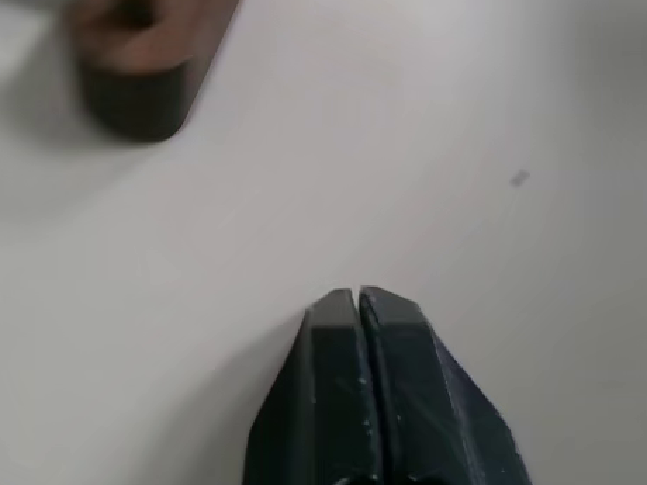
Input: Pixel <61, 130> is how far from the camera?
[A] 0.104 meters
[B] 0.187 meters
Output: A
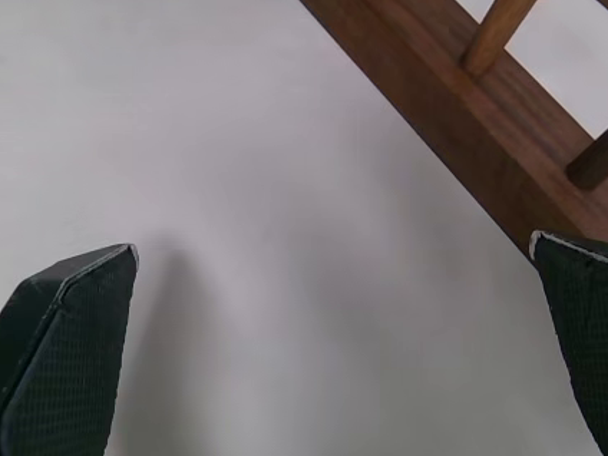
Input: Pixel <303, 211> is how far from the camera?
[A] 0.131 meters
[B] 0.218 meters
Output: A
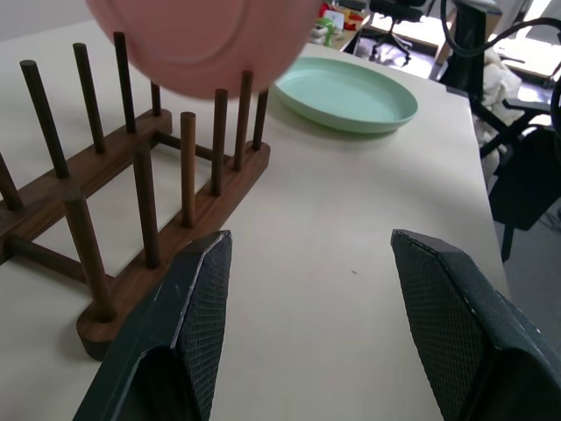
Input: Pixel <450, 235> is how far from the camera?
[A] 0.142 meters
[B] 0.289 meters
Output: B
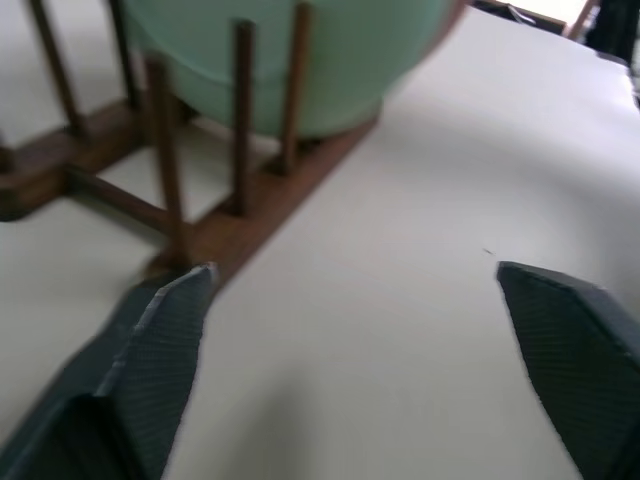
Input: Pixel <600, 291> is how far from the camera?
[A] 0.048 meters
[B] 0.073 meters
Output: B
